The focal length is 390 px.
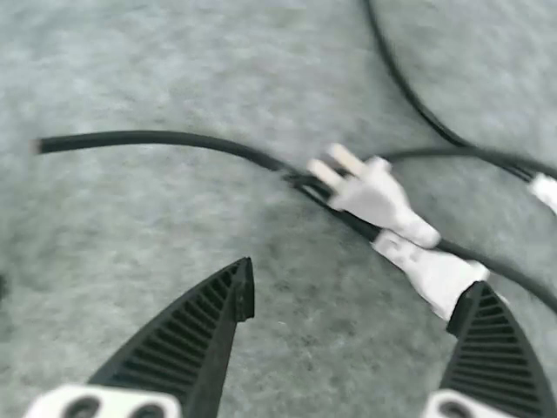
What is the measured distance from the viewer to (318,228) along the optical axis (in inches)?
5.98

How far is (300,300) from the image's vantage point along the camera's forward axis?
14.9 centimetres

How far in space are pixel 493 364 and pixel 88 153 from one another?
5.61 inches

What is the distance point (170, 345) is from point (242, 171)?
0.252ft

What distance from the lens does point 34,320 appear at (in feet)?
0.45

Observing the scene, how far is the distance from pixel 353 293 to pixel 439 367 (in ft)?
0.15

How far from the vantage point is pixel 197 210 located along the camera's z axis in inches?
5.80

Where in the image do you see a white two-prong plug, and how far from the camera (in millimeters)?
[370, 190], 139 millimeters

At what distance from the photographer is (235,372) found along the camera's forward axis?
145 millimetres

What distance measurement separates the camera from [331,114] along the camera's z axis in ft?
0.51

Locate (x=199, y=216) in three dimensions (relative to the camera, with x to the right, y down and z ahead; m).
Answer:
(-0.033, 0.003, 0.147)

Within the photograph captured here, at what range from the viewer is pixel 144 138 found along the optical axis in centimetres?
14.6

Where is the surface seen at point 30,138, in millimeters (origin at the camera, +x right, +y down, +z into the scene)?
(-93, -26, 143)

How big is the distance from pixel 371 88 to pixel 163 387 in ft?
0.43

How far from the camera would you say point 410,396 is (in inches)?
5.94

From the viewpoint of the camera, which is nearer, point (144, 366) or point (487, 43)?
point (144, 366)

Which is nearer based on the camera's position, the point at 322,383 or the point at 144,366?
the point at 144,366
